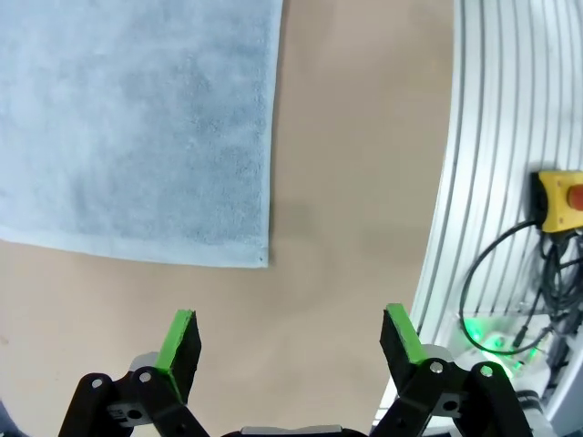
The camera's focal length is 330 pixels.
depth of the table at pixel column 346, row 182 Approx. 24.8 centimetres.
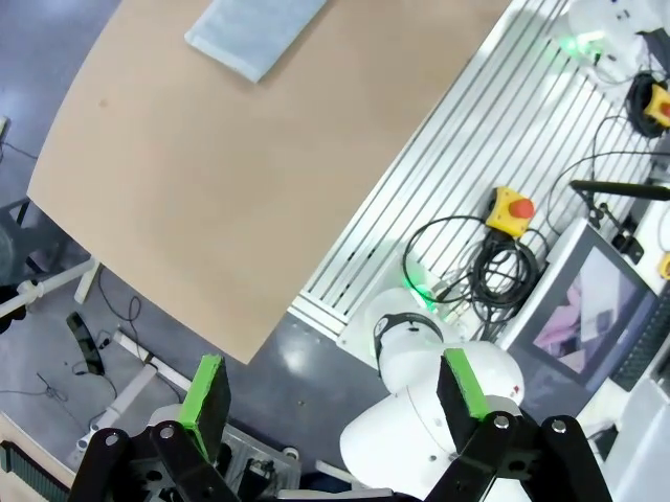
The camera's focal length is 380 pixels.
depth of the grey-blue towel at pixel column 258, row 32 Approx. 53.7 centimetres.
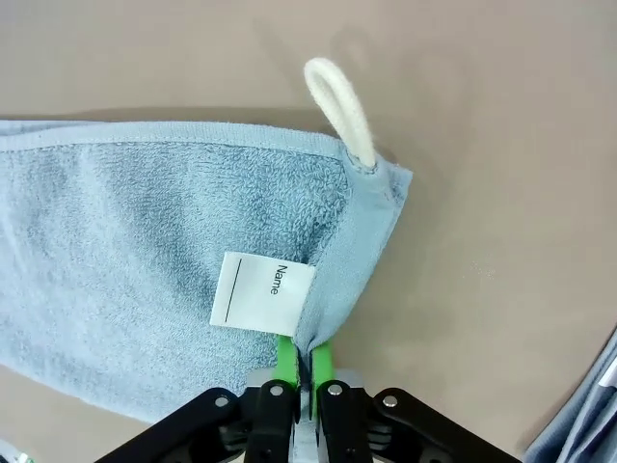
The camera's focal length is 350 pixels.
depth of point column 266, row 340 Approx. 15.8 centimetres.
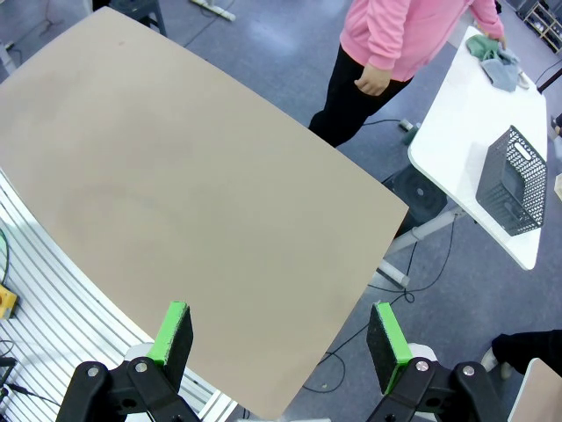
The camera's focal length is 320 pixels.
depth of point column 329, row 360 Approx. 147.7 centimetres.
